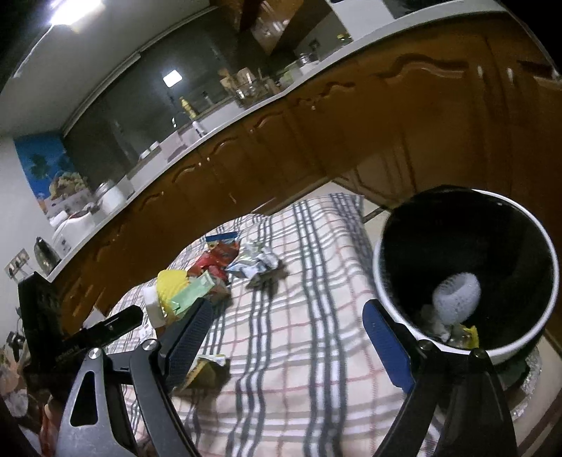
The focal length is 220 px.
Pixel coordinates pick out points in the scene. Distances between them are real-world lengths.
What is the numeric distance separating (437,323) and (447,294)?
0.04m

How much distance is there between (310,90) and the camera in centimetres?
88.1

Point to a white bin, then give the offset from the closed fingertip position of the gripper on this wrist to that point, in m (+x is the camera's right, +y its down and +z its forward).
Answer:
(378,267), offset (0.081, -0.014, 0.054)

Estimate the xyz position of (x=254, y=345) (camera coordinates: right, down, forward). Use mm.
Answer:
(-36, 117, 227)

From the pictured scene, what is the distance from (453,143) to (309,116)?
0.93m

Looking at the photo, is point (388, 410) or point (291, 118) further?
point (291, 118)

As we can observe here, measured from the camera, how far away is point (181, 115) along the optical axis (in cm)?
150.9

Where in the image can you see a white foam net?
[457, 299]

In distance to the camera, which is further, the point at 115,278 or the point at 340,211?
the point at 115,278

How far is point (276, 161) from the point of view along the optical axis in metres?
1.45

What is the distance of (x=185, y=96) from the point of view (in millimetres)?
1558

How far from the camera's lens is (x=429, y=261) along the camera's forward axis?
23.5 centimetres

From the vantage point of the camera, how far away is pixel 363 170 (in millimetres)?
983

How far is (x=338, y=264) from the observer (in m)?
0.25

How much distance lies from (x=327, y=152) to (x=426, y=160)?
81.9 cm

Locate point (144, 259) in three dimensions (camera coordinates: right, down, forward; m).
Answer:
(-0.977, 0.117, 1.256)

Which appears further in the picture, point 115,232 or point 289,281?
point 115,232

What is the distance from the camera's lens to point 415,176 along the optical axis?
0.63 metres

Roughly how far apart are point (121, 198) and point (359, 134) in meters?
1.81
